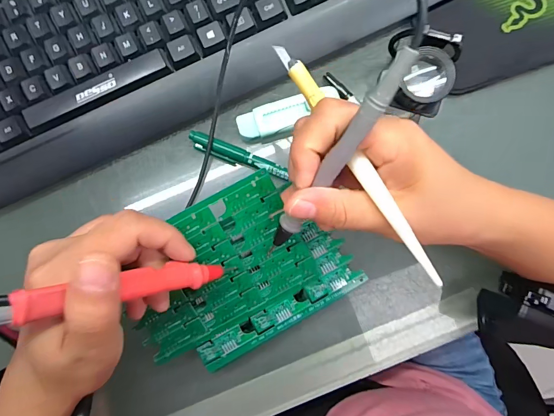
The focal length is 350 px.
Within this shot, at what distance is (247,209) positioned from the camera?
22.6 cm

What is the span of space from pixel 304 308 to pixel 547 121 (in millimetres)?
256

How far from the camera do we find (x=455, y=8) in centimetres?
29.8

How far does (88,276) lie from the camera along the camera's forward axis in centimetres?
13.2

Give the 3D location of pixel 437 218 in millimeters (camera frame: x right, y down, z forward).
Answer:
(84, 6, 190)

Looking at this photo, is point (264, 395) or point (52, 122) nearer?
point (52, 122)

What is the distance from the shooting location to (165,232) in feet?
0.58

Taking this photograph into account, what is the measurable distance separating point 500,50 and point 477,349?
14.99 inches

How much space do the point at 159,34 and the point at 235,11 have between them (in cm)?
5.9

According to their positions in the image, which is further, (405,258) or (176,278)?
(405,258)

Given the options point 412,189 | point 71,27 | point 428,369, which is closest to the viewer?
point 412,189

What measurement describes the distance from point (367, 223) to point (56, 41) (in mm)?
255

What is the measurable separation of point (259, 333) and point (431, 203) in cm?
14.1

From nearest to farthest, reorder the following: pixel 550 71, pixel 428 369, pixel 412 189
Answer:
1. pixel 412 189
2. pixel 550 71
3. pixel 428 369

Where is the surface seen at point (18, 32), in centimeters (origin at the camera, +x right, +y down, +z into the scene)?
(-19.1, -12.9, 24.5)

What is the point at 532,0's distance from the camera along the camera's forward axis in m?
0.30

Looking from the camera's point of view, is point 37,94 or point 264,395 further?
point 264,395

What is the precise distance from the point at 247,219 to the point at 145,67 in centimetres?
14.1

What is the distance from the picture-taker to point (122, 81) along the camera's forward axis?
254 mm

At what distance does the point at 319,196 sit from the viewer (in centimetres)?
18.0

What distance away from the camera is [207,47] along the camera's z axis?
0.26 metres

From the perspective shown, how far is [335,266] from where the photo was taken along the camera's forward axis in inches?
9.82

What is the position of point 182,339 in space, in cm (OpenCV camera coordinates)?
(-6.6, 9.1, 23.8)
